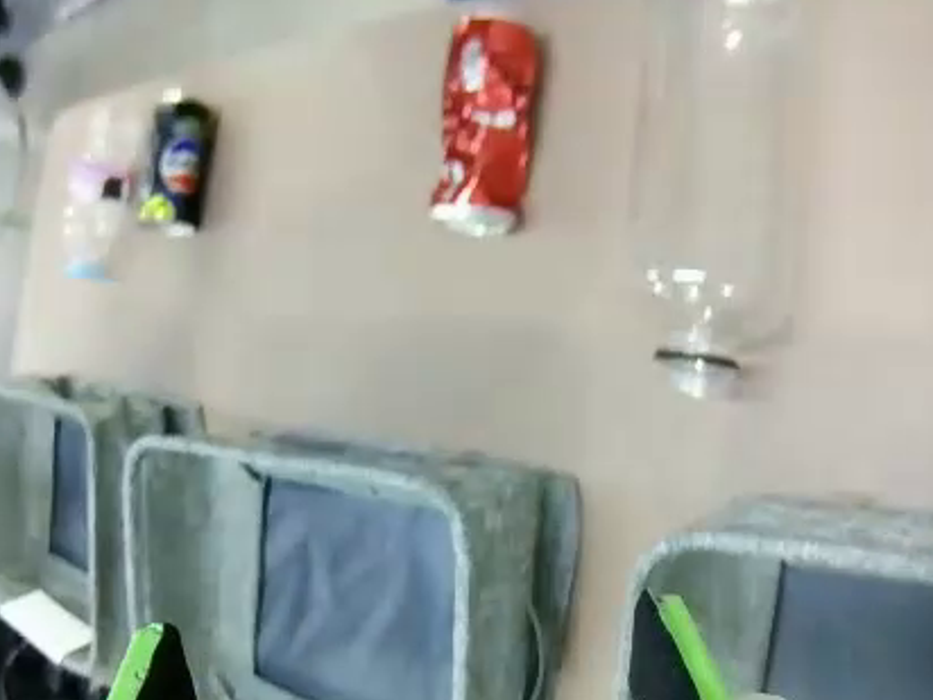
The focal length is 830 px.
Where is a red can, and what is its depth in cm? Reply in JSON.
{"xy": [494, 66], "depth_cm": 44.4}
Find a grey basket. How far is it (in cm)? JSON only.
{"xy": [195, 508], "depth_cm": 59.7}
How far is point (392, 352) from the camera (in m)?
0.55
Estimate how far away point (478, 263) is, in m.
0.50
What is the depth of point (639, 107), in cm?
42.4
